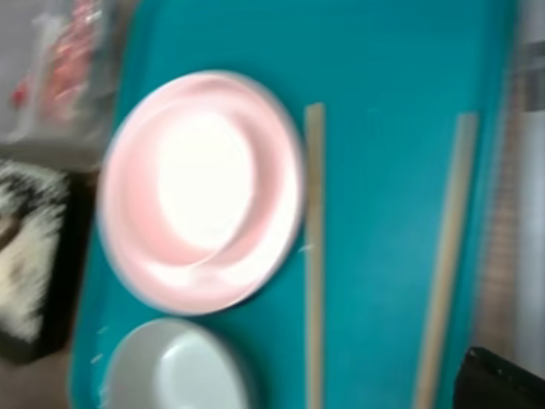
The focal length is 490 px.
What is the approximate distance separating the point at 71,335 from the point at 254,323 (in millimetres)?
195

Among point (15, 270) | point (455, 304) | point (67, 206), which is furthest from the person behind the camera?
point (15, 270)

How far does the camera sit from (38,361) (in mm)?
459

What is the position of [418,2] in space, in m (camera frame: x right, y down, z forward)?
(0.096, -0.135, 0.333)

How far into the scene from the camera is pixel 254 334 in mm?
360

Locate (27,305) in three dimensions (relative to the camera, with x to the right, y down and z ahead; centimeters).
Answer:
(-24.6, 10.2, 47.1)

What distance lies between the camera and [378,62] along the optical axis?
34.1cm

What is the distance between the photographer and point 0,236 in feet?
1.624

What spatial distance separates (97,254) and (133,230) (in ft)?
0.292

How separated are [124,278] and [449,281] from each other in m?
0.243

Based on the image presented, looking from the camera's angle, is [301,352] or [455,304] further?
[301,352]

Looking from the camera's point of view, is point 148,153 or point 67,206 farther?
point 67,206

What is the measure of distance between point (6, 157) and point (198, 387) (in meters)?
0.319

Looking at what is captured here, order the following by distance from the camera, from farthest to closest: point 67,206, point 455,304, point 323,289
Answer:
1. point 67,206
2. point 323,289
3. point 455,304

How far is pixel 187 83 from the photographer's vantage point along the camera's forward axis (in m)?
0.384

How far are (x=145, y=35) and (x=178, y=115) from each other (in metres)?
0.132

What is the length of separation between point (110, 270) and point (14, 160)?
17.9 centimetres

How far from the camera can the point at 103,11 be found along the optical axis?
406 mm

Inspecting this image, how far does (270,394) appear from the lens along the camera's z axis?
350 millimetres

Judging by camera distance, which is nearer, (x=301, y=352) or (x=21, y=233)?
(x=301, y=352)

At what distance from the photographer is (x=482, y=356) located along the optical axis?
9.2 cm

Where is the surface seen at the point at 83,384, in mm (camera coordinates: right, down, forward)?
(-168, 160, 422)

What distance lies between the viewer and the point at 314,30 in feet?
1.195
